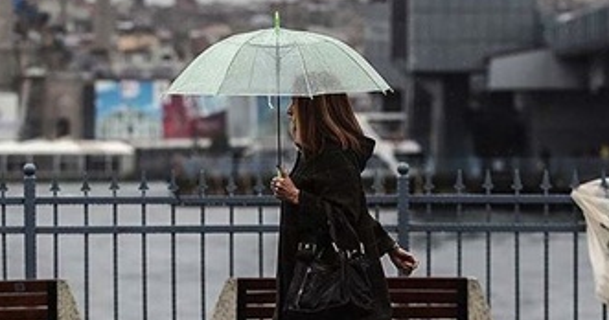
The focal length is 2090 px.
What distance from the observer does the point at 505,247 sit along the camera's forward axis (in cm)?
5180

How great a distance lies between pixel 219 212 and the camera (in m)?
61.4

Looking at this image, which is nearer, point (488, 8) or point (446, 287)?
point (446, 287)

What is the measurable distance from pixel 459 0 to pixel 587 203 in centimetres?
6833

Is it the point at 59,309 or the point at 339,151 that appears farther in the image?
the point at 59,309

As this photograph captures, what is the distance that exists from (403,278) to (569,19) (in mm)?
63781

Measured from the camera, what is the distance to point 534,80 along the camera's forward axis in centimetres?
7625

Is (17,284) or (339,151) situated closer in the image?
(339,151)

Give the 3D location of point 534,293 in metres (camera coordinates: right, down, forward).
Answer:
(3.95, 2.29, 36.29)

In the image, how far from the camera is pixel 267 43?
9.13 m

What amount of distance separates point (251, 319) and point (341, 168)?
224 centimetres

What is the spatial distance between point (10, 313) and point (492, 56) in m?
68.0

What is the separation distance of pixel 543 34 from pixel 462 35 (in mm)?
3116

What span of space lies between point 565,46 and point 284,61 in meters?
63.0

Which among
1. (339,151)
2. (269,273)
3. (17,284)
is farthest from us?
(269,273)

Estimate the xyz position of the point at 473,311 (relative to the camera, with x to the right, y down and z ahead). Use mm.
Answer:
(892, 801, 11110)

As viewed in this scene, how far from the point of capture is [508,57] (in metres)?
75.6

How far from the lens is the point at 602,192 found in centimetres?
1131

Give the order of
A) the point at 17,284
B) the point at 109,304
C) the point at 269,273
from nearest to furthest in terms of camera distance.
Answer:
the point at 17,284 < the point at 109,304 < the point at 269,273

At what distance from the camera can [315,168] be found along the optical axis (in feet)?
28.6

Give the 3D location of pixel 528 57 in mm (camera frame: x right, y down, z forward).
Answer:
(8063, -3674, 75798)

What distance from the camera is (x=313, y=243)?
878 centimetres

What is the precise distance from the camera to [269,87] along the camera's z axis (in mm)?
8799
